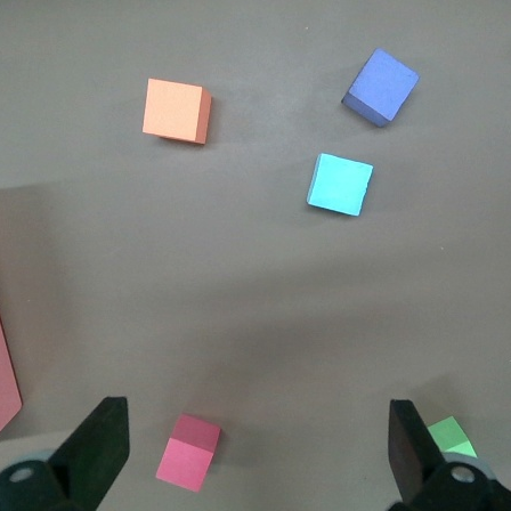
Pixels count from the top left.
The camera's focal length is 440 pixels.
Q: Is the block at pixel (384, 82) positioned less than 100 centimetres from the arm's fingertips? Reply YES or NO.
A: YES
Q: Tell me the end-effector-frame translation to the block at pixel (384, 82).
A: right by 11.5 centimetres, up by 20.8 centimetres, forward by 33.7 centimetres
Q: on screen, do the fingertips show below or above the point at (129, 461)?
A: above
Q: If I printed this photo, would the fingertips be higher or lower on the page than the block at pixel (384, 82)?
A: lower
